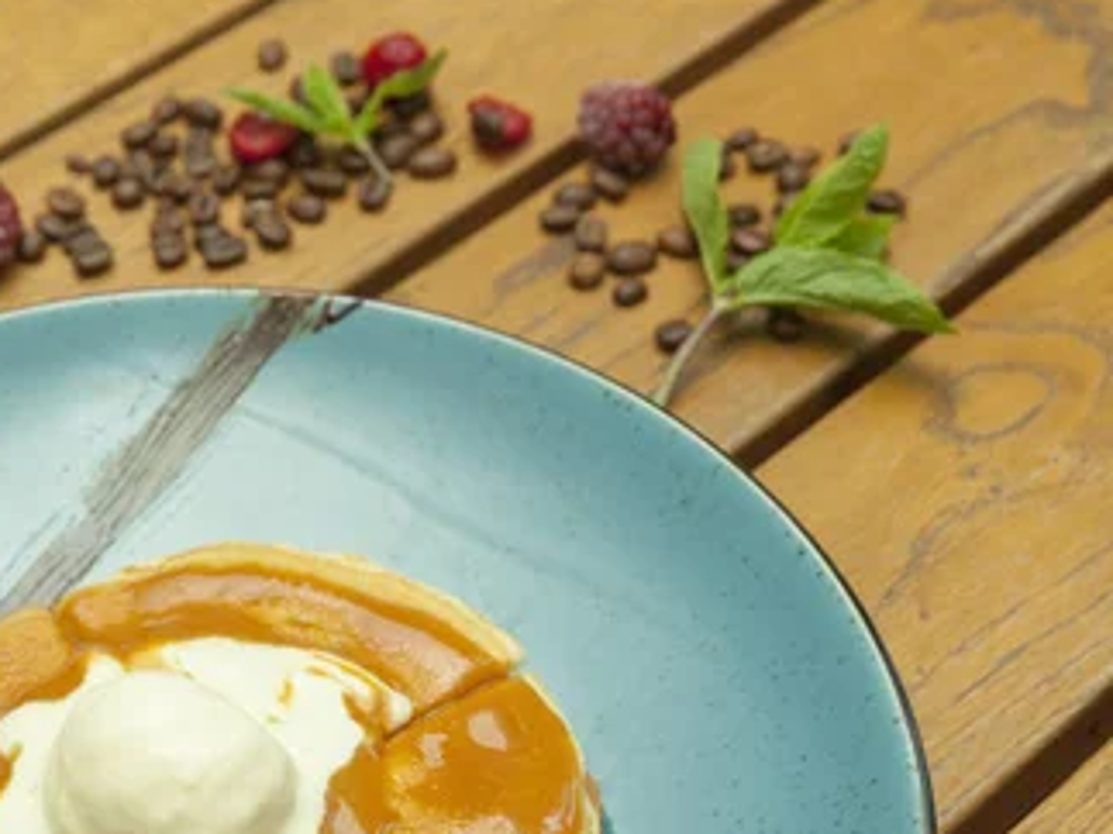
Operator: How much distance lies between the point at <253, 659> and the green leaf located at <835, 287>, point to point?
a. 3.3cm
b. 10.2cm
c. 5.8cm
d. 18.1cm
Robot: d
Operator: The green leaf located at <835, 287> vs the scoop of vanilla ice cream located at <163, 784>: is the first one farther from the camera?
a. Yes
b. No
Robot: a
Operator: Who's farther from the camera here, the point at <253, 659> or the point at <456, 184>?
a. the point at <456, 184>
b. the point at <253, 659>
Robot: a
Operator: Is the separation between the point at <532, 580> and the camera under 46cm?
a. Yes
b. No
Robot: b
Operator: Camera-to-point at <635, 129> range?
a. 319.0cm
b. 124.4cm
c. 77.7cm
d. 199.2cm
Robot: c
